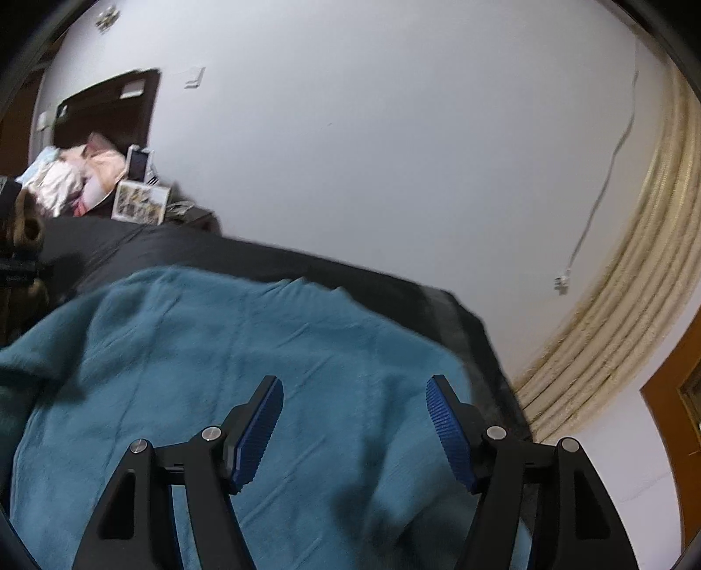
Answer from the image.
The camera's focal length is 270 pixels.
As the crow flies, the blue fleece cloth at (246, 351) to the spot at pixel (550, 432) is 1047 mm.
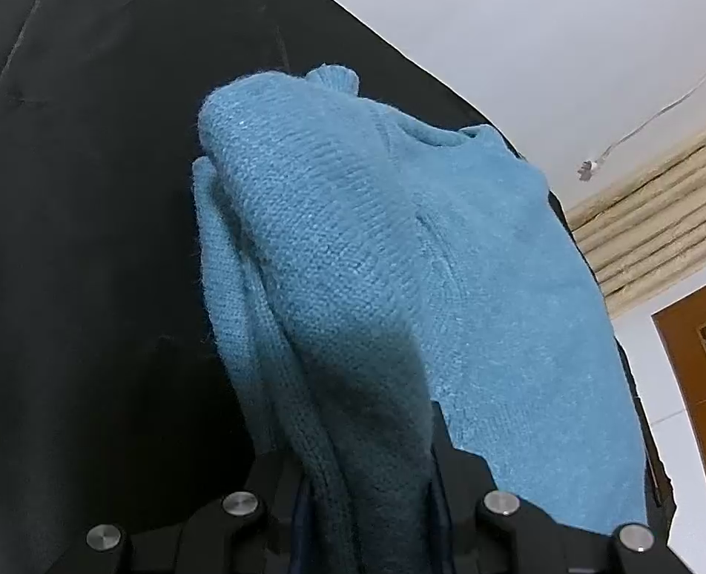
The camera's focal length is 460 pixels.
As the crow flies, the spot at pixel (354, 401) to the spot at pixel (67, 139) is 124 mm.
